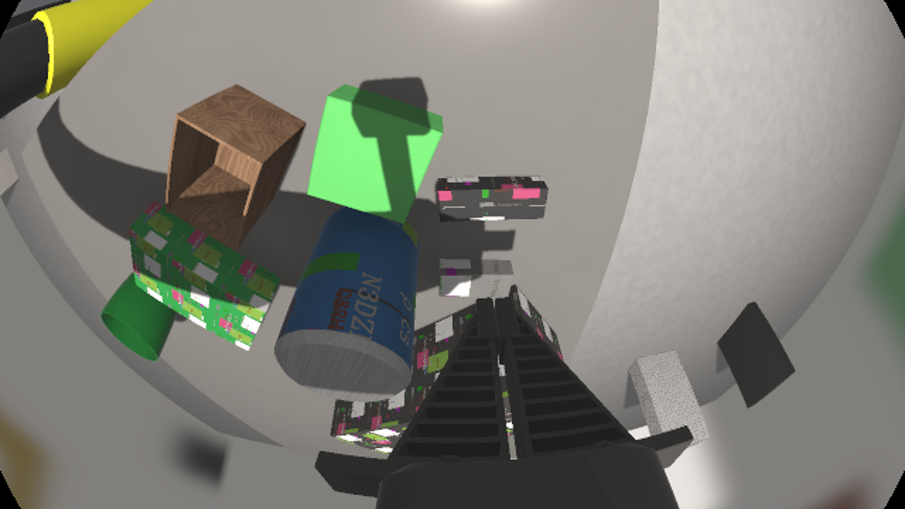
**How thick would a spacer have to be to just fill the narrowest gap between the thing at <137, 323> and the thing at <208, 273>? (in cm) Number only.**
0.9

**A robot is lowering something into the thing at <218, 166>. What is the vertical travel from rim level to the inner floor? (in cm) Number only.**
5.7

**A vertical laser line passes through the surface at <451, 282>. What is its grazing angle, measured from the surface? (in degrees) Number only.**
88

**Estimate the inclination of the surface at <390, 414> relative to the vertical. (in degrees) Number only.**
0

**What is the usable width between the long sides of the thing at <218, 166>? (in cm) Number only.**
5.3

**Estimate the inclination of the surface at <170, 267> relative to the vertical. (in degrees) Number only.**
89

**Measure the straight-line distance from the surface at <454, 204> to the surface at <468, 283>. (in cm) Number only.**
7.1

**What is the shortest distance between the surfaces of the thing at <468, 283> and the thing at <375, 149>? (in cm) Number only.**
5.8

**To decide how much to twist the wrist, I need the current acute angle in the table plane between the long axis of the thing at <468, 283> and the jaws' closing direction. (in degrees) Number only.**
5

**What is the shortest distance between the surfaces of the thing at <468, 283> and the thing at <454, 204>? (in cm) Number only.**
4.6

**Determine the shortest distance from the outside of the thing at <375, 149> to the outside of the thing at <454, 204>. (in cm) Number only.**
1.3

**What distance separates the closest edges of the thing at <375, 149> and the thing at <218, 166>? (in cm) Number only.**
1.7

